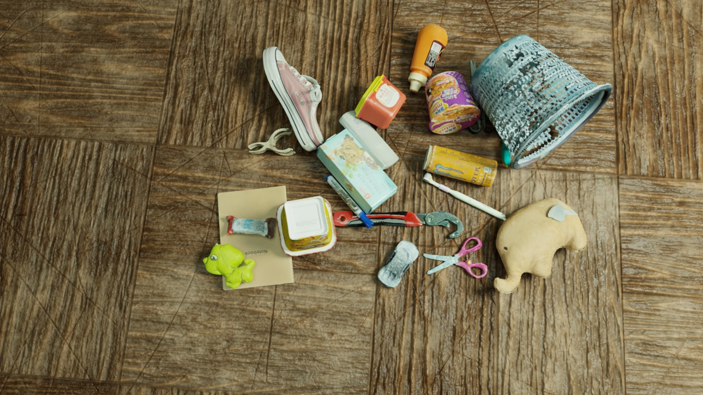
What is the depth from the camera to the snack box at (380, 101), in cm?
107.1
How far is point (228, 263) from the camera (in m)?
1.011
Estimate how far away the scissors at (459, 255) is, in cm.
104.1
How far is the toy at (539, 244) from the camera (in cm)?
101.0
